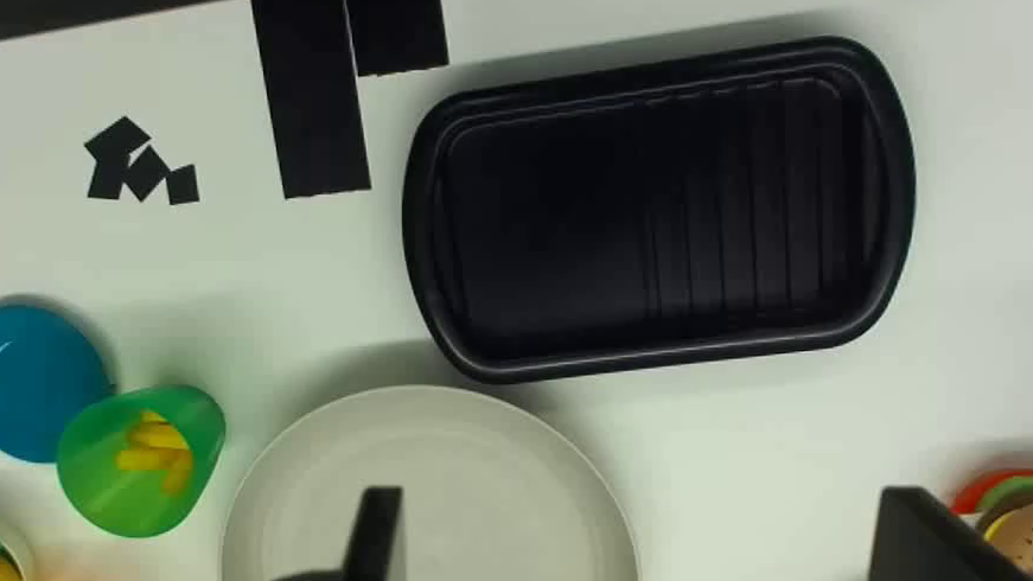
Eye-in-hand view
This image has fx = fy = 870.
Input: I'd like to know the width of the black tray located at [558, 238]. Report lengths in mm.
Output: Approximately 155 mm
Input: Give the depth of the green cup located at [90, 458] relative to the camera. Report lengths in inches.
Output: Approximately 18.3 in
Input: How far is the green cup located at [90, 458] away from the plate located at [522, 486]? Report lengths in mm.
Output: Approximately 239 mm
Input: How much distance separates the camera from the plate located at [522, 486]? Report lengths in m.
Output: Approximately 0.512 m
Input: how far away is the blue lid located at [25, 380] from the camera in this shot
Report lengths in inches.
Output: Approximately 20.7 in
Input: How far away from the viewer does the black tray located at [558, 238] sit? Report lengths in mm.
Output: Approximately 473 mm
